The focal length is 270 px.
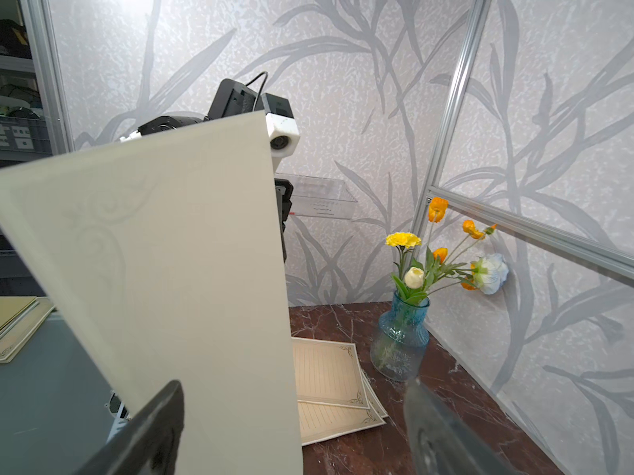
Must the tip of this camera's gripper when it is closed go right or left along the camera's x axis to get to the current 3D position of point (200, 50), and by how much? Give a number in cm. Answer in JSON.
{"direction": "left", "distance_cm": 26.9}

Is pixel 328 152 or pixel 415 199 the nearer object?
pixel 328 152

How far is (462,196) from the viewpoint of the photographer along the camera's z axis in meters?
0.812

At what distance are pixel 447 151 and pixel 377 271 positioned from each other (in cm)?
43.3

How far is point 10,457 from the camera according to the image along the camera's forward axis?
39.3 centimetres

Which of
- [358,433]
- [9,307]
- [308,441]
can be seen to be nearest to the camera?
[308,441]

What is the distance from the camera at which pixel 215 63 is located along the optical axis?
627 millimetres

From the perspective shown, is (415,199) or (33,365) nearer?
(33,365)

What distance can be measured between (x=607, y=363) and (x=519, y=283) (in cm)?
18.7

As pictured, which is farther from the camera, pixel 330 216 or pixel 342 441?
pixel 330 216

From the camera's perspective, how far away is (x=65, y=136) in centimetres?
56.4

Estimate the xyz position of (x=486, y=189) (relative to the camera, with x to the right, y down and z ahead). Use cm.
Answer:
(44.7, -11.9, 76.1)

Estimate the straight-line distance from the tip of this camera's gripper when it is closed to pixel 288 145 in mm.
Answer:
213

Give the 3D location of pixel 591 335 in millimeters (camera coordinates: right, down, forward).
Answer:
(521, 176, 563)

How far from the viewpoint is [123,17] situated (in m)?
0.543

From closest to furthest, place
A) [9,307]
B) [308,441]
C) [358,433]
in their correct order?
1. [308,441]
2. [358,433]
3. [9,307]

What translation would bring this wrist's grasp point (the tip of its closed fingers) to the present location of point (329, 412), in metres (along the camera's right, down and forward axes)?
(0.033, 0.297, 0.477)

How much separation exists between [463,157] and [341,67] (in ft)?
1.392

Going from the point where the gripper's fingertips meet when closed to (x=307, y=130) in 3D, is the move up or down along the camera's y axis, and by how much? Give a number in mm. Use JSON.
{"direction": "up", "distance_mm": 331}

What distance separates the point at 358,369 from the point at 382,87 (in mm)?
716

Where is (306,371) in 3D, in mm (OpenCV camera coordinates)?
(-29, 307, 656)

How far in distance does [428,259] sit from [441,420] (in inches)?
25.09

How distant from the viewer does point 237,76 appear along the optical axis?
2.138ft

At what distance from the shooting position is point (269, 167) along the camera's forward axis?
0.488 ft

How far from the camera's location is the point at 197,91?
0.635m

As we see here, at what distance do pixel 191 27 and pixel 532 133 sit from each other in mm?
809

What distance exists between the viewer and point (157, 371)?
0.116m
